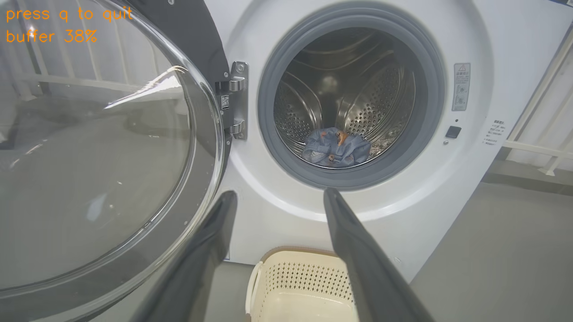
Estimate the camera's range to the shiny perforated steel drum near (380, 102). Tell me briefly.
0.689 m.
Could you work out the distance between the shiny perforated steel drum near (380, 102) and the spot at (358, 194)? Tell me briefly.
It comes to 0.365 m.
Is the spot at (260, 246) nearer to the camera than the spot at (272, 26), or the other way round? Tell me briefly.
The closer one is the spot at (272, 26).
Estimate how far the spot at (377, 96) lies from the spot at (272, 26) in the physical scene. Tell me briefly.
They're about 0.467 m apart.
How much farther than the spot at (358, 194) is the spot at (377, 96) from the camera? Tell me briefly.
Close to 0.216 m.
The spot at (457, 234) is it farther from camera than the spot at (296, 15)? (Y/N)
Y
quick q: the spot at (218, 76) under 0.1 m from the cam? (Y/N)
N
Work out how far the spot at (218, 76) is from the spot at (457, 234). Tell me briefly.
I'd say 0.973 m.
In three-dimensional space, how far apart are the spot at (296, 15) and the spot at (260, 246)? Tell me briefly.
They're about 0.484 m apart.
